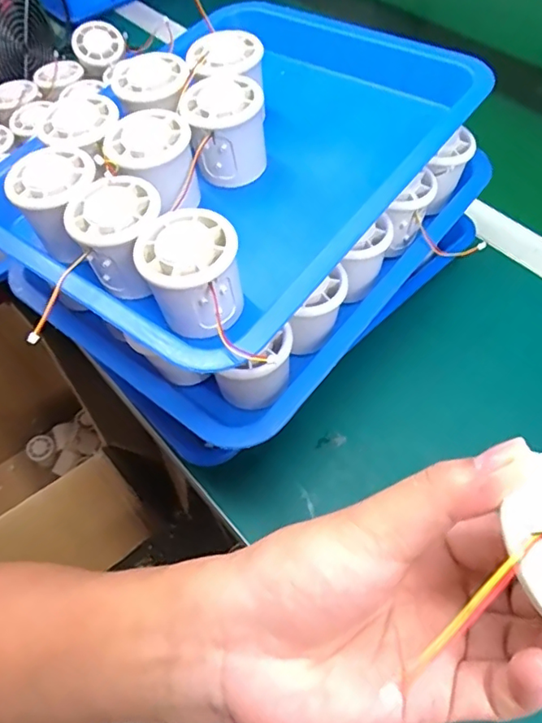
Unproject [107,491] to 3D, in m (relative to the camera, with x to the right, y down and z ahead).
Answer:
(-0.237, 0.189, 0.787)

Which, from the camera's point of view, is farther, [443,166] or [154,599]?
[443,166]

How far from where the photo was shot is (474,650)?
206 mm

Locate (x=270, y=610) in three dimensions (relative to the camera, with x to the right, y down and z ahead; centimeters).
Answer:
(0.0, 8.5, 18.5)

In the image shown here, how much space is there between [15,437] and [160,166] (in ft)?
3.353

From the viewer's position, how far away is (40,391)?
1135mm

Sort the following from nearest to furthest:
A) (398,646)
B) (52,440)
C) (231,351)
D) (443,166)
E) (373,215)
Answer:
(398,646) → (231,351) → (373,215) → (443,166) → (52,440)

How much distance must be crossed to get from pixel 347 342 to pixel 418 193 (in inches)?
4.94

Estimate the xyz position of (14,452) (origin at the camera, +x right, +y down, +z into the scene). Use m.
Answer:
(-0.578, 0.205, 1.219)

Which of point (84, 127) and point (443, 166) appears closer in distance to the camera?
point (84, 127)

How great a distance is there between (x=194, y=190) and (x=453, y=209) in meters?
0.198

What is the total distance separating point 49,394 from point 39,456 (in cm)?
13.6

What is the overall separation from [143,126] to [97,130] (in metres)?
0.031

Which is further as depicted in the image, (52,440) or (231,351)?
(52,440)

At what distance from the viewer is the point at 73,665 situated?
0.234 metres

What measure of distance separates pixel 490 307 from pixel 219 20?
354 mm

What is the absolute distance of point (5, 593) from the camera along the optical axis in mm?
273

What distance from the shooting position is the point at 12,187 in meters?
0.344

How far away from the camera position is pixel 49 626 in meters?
0.247

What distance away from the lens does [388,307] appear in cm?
45.2

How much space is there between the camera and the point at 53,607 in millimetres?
253

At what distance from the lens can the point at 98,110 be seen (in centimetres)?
38.2

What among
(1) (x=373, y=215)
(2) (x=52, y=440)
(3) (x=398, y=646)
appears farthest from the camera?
(2) (x=52, y=440)
